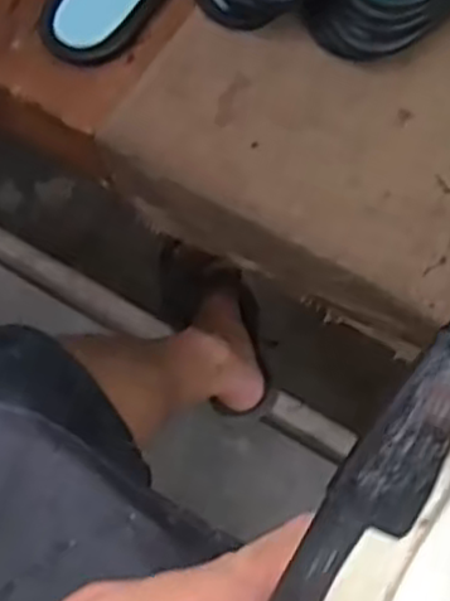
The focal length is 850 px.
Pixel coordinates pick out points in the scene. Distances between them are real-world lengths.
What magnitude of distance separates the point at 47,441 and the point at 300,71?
281 mm

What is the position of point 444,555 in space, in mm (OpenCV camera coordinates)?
(40, 46, 150)

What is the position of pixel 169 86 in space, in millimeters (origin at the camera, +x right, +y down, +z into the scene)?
(-30, -119, 480)

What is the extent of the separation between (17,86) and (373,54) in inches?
7.81

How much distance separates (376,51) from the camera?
0.457m

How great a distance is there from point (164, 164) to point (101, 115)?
51 millimetres

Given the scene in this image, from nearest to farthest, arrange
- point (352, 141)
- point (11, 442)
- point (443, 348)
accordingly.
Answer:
point (443, 348) < point (352, 141) < point (11, 442)

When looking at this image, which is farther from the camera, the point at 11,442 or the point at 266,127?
the point at 11,442

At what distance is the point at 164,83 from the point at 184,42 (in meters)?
0.031

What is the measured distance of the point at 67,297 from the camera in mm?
1050

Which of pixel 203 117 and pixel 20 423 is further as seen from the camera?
pixel 20 423

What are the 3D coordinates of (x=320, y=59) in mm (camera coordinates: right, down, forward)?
(54, -135, 475)

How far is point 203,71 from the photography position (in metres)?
0.482

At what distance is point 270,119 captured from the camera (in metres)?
0.465

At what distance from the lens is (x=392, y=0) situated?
1.419 ft

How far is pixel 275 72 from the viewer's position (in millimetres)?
477

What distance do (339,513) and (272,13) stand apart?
0.384m

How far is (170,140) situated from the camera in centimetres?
46.5

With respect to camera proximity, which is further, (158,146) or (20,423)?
(20,423)

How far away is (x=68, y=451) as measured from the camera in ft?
1.867

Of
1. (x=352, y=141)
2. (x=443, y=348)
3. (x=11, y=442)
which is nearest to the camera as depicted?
(x=443, y=348)

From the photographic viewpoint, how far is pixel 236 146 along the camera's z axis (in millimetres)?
461
